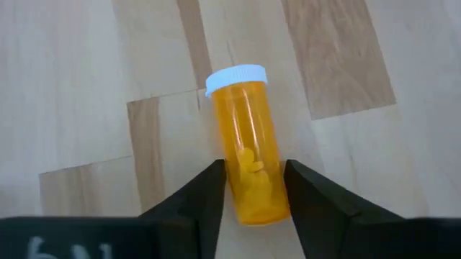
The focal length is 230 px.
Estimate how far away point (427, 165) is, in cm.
10.2
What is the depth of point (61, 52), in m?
0.10
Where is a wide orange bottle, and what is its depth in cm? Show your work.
Position in the image: (248, 140)
Edges: (232, 66), (259, 224)
Apparent size = √((259 - 232)² + (224 - 66)²) = 160 px
Actual size ≈ 6.2 cm
Distance from the camera = focal length × actual size / apparent size = 230 × 6.2 / 160 = 8.9 cm
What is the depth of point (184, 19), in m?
0.10
